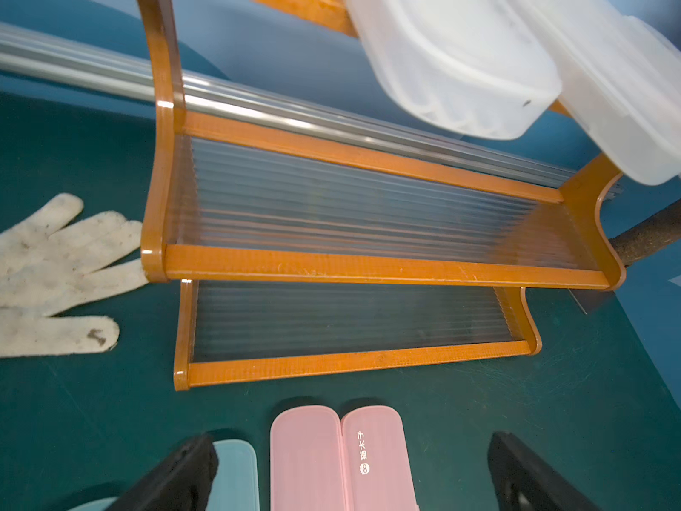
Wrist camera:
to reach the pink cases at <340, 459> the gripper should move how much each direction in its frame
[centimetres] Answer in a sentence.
That's 1.2 centimetres left, 20.1 centimetres down and 11.9 centimetres forward.
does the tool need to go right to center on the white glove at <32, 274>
No
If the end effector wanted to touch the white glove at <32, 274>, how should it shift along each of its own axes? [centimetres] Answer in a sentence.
Using the gripper's own axes, the move from the fingertips to the white glove at <32, 274> is 30.8 centimetres left, 3.4 centimetres down and 18.3 centimetres forward.
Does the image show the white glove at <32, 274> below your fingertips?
No.
